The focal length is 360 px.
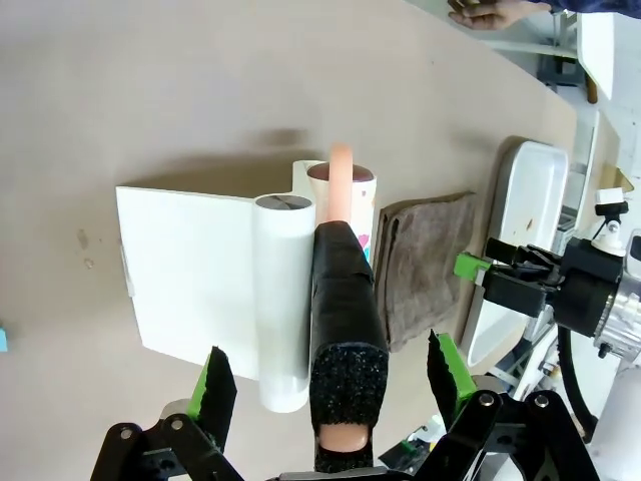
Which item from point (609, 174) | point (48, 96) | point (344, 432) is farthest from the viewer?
point (609, 174)

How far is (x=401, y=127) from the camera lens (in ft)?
0.957

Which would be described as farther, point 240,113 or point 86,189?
point 240,113

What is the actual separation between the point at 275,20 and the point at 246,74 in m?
0.041

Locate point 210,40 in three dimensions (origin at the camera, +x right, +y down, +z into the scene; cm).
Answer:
(-6.5, -12.2, 17.0)

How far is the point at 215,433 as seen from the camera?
10.0 cm

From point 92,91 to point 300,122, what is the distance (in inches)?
5.24

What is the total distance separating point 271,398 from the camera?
172 millimetres

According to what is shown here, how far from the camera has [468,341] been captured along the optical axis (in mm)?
522

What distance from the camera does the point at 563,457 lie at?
0.068m

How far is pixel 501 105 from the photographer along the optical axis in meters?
0.395

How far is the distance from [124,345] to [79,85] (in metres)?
0.155

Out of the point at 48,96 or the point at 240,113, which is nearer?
the point at 48,96

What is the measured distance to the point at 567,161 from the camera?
60.2cm

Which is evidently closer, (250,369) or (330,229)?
(330,229)

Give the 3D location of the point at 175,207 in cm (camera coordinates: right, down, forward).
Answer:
(-7.3, -2.5, 16.2)

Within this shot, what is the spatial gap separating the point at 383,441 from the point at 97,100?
552 millimetres

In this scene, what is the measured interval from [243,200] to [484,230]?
16.10 inches

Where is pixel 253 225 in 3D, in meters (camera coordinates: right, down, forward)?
(-0.029, -0.013, 0.140)

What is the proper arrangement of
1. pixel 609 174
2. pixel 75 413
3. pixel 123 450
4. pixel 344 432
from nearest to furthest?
pixel 123 450
pixel 344 432
pixel 75 413
pixel 609 174

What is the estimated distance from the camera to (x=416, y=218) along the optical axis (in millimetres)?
331

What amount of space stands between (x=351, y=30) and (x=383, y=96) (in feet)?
0.201

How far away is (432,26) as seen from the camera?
272 millimetres
